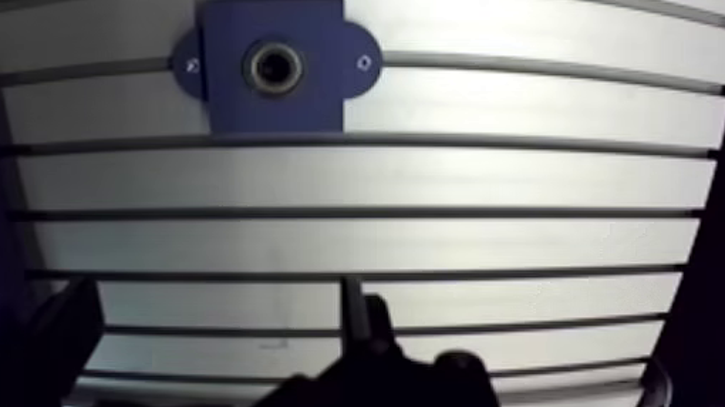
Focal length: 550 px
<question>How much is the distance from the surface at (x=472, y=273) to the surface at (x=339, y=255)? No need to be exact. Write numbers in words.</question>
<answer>ten centimetres</answer>
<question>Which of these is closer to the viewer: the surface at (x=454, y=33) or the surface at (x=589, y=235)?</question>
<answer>the surface at (x=454, y=33)</answer>
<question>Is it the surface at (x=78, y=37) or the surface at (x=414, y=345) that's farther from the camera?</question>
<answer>the surface at (x=414, y=345)</answer>
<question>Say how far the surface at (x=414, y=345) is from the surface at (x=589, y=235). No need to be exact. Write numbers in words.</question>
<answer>sixteen centimetres</answer>
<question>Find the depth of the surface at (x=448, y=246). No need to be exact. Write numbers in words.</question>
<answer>thirty-seven centimetres</answer>
